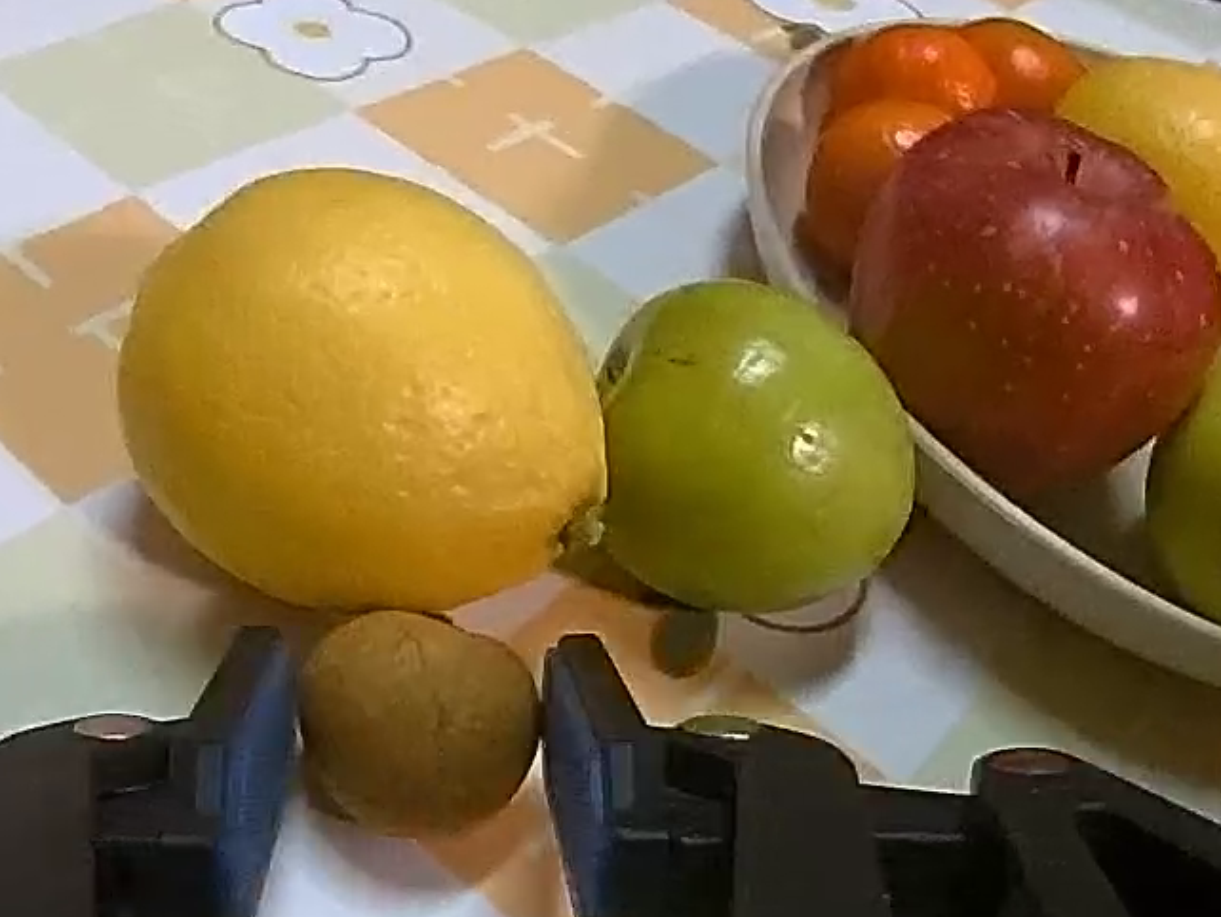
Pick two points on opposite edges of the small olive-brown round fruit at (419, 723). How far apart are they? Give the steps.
Physical size ~ 2.6 cm
Endpoints: (419, 613), (419, 838)
Size in pixels = 838 - 613 = 225 px
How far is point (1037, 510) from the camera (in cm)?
22.4
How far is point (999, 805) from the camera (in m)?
0.091
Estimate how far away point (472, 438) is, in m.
0.166
